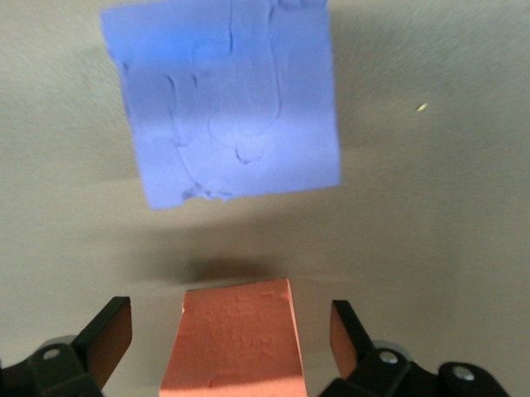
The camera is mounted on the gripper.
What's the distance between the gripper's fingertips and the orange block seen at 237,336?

1.1 cm

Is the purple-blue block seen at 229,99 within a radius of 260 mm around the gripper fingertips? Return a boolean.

true

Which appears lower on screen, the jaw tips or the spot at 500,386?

the spot at 500,386

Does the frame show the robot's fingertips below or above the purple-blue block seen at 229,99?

below

